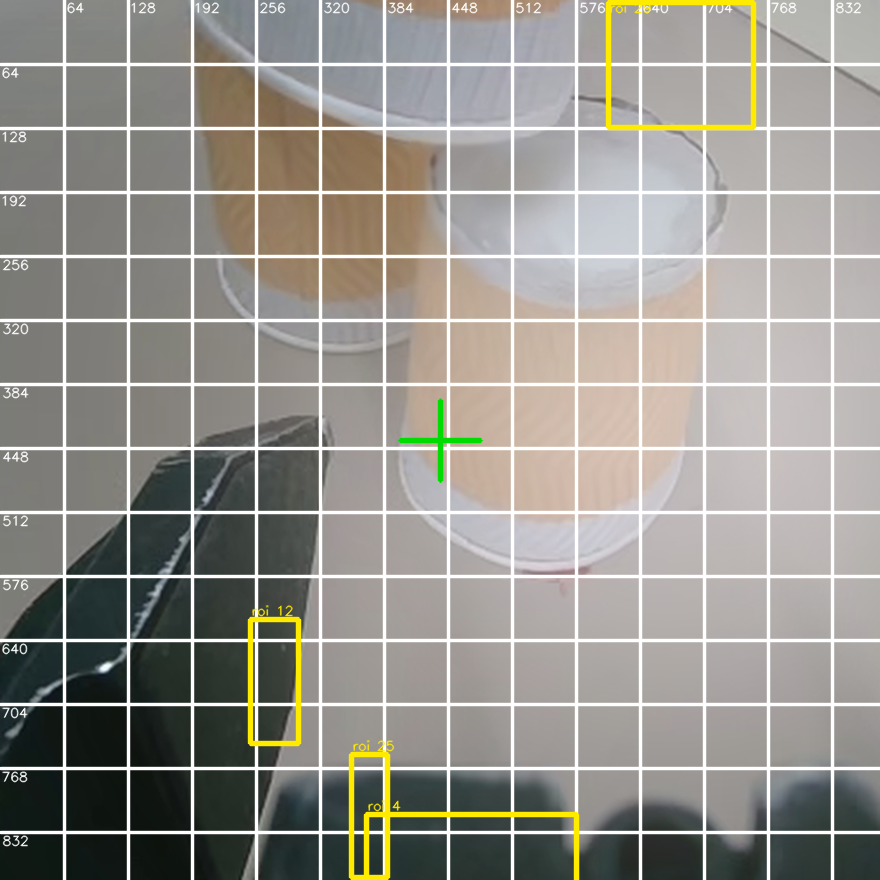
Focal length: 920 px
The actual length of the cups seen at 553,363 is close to 10.6 cm.
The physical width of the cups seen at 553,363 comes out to 6.1 cm.
